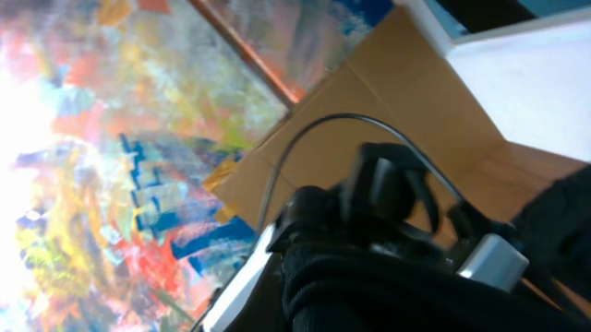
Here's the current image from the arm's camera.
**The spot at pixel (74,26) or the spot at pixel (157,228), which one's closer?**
spot at pixel (74,26)

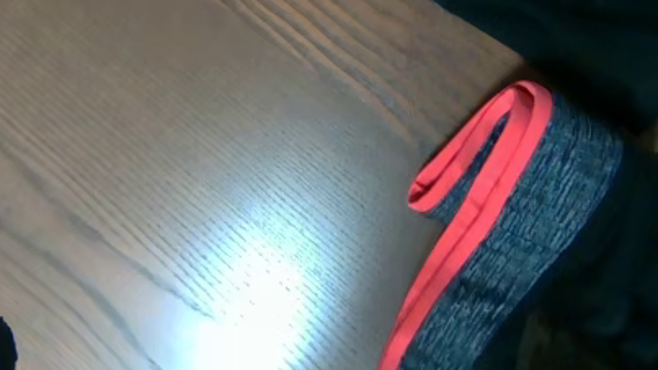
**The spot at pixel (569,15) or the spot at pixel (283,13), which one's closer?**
spot at pixel (569,15)

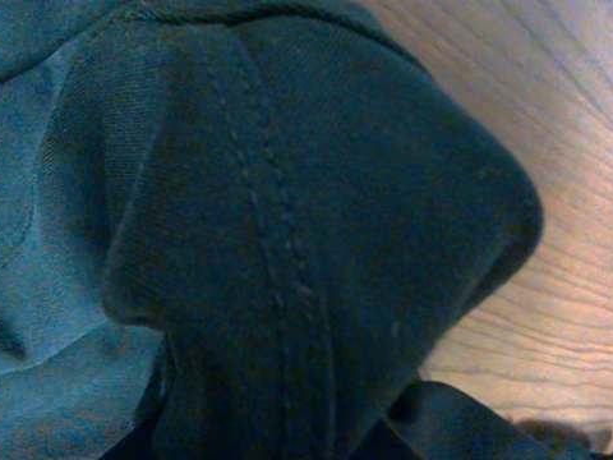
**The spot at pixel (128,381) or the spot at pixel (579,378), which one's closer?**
spot at pixel (128,381)

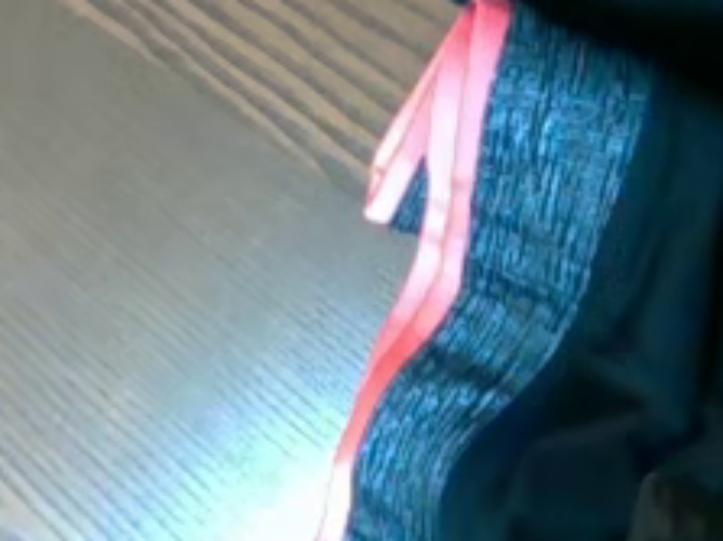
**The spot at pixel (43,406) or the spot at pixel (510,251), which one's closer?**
spot at pixel (510,251)

